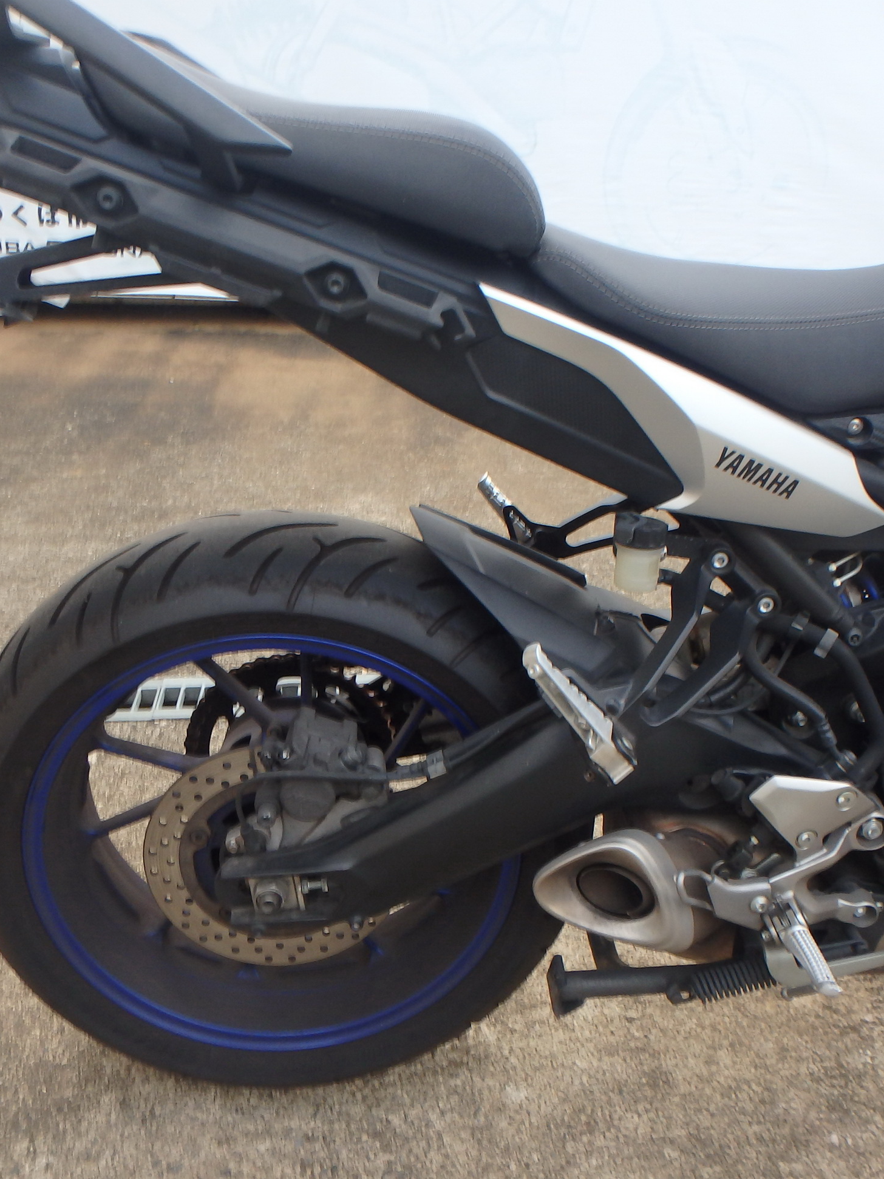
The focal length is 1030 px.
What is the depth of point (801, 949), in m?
0.850
